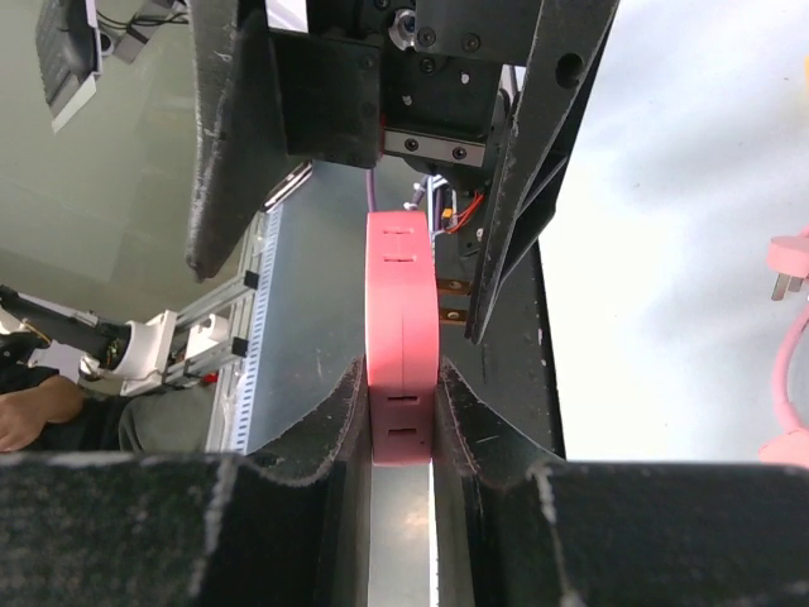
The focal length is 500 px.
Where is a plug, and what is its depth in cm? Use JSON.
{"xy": [788, 256], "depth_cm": 28.5}
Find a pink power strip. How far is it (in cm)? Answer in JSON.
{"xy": [400, 268], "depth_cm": 12.0}
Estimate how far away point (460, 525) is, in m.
0.064
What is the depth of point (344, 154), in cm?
20.6
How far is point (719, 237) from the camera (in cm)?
36.3
